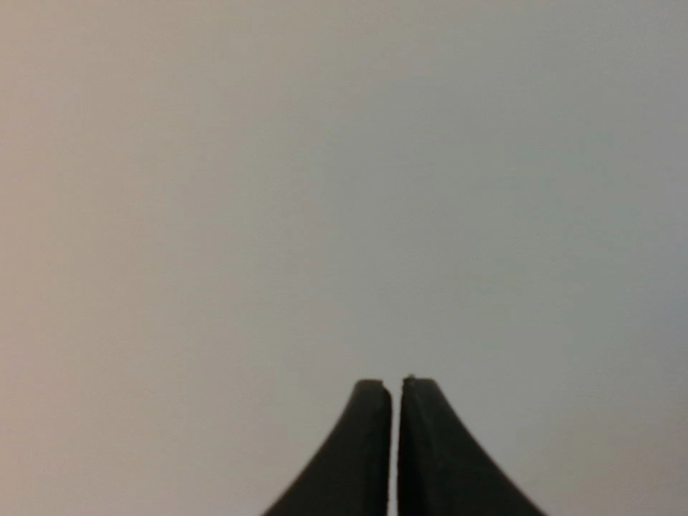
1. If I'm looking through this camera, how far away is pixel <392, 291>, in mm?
Pixel <392, 291> sits about 267mm away.
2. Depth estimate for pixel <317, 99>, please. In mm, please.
The depth is 269mm.
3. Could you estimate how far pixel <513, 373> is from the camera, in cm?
Around 25.7cm.
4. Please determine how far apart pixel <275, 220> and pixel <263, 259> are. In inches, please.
Somewhere around 0.7in.
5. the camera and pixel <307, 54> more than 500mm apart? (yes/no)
no
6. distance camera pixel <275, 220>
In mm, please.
Estimated at 275mm.
